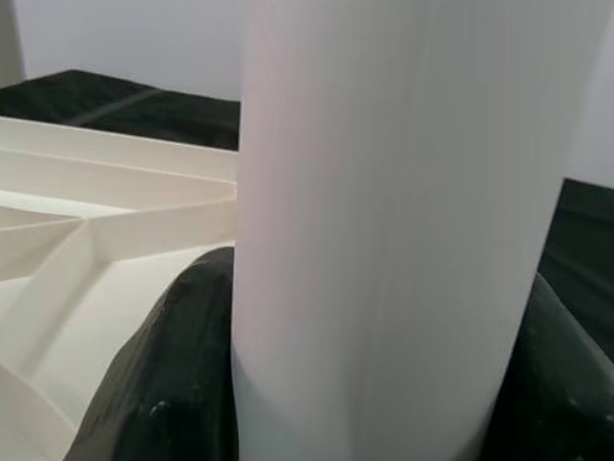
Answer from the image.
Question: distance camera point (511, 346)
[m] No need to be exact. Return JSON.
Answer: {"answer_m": 0.06}

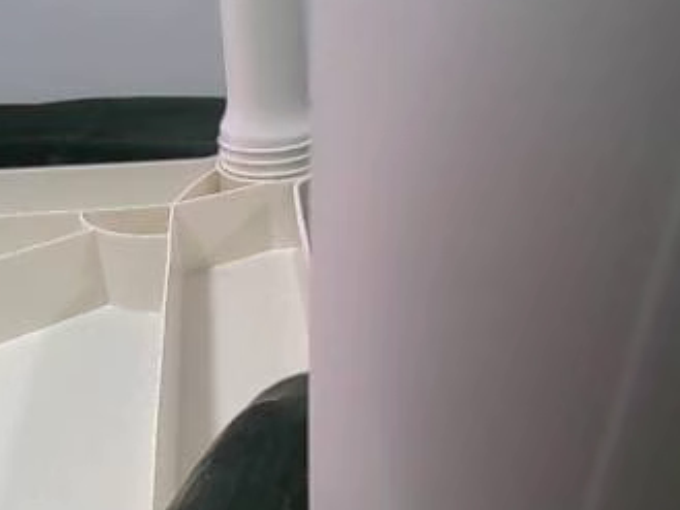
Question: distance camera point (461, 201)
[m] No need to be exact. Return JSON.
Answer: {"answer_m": 0.05}

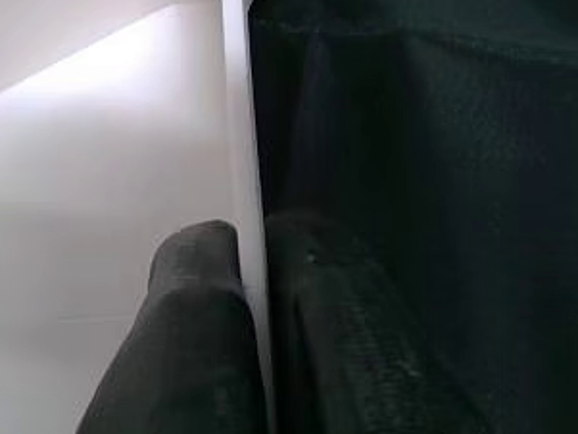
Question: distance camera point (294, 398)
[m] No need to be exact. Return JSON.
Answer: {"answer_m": 0.07}

